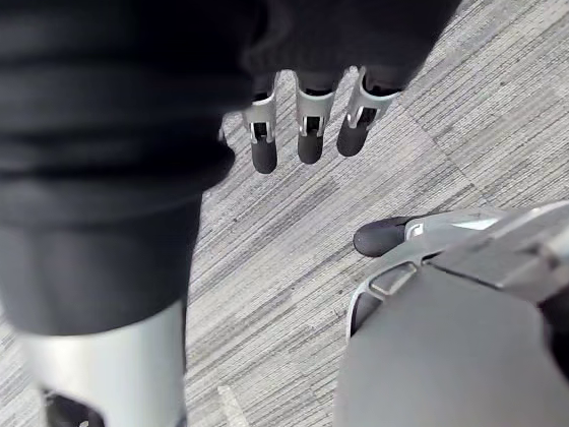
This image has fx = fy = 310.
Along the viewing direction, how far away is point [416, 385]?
About 9.6 cm

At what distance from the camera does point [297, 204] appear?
About 62.2 cm

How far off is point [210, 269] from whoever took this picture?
About 68.6 cm

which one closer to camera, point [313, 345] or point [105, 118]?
Point [105, 118]

